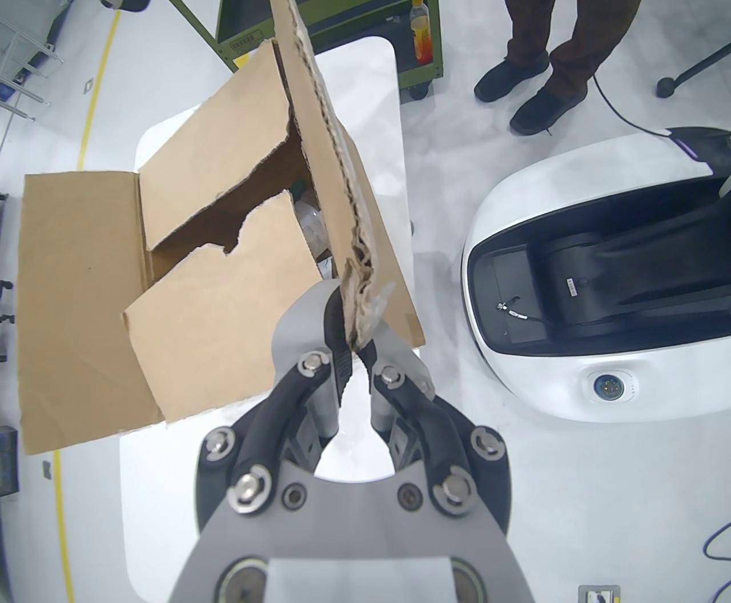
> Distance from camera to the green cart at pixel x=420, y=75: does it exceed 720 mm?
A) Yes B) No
A
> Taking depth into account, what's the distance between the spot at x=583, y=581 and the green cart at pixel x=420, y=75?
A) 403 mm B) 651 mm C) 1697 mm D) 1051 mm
C
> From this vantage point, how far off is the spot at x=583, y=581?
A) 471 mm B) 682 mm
B
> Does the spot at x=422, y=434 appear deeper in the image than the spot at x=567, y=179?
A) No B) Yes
A
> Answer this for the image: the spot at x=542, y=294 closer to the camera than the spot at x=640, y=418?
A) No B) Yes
A
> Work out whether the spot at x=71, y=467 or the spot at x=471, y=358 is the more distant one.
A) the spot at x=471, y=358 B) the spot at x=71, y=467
B
